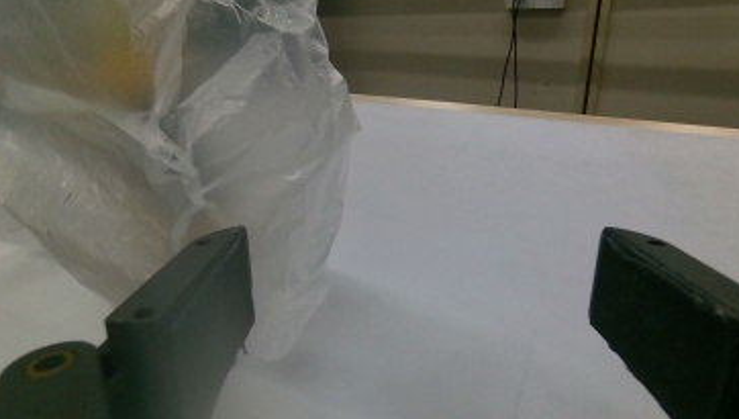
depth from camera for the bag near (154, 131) Around 0.128 metres
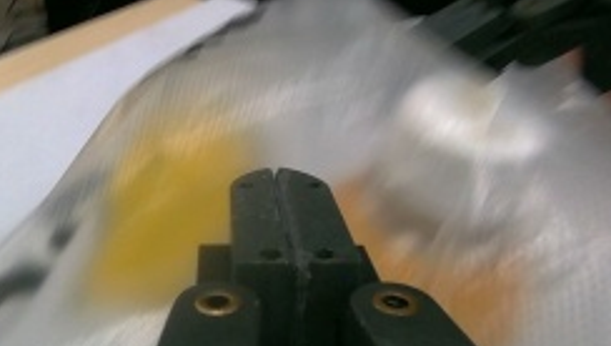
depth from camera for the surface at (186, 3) Around 0.563 metres
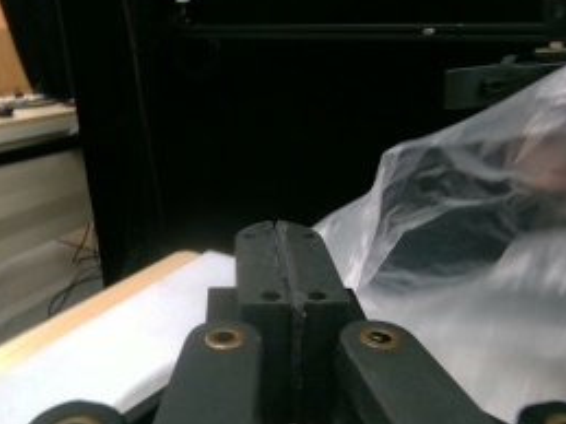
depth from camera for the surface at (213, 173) Around 1.515 metres
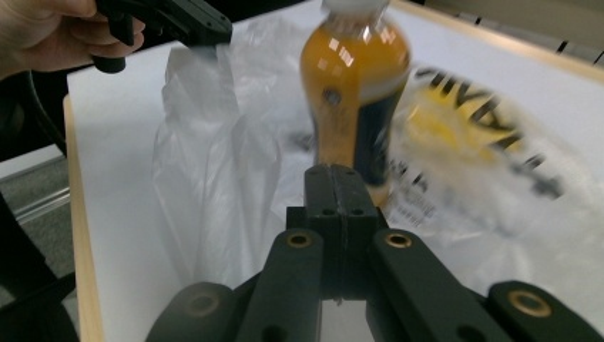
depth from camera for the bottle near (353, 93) Around 0.152 metres
